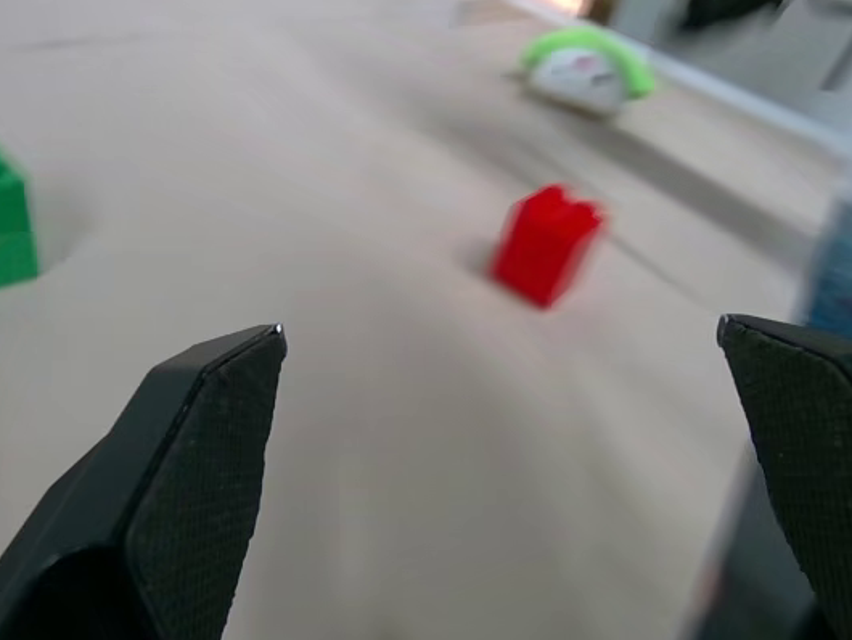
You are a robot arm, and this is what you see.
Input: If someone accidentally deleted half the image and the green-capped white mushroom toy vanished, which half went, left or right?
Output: right
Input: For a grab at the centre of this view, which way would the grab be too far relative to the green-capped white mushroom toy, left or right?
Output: left
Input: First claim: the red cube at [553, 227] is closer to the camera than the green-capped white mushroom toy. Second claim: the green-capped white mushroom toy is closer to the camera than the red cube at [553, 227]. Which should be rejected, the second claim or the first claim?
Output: the second claim
